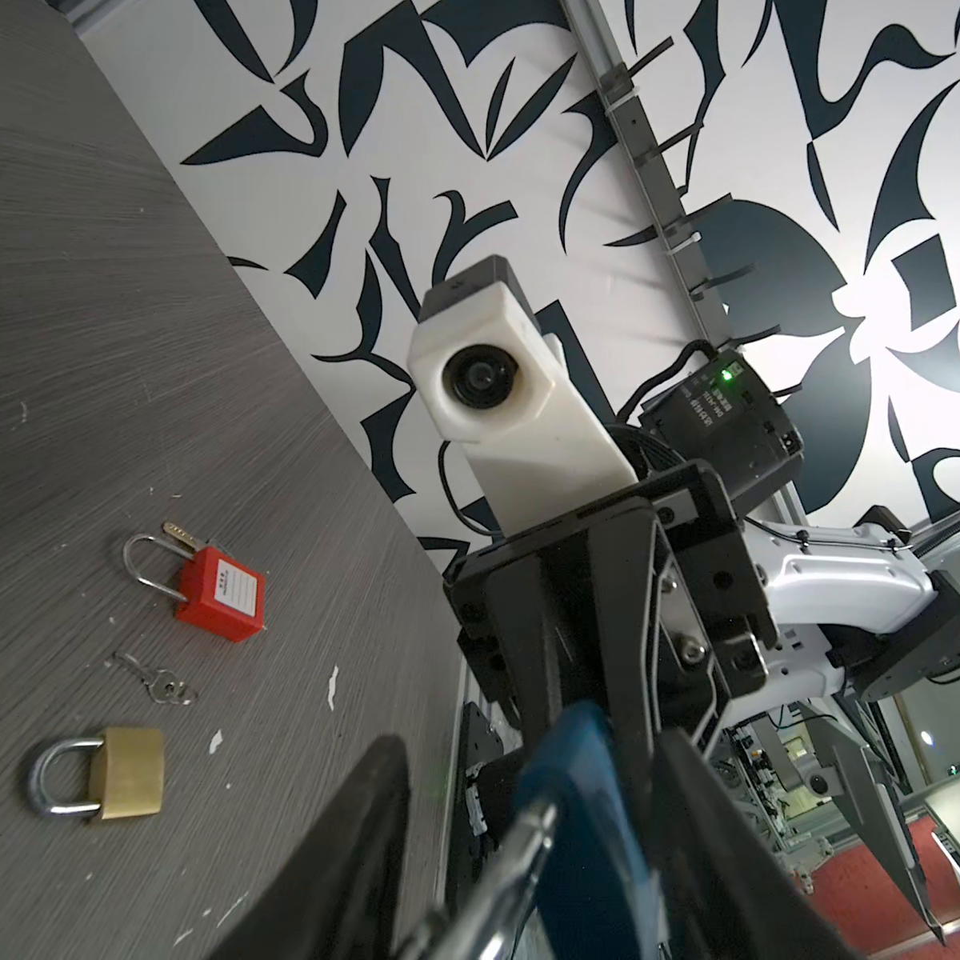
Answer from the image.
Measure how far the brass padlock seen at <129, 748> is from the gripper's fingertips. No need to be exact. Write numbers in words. Twenty-four centimetres.
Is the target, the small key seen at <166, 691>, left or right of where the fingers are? Left.
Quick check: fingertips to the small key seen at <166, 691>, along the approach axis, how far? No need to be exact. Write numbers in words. Fourteen centimetres.
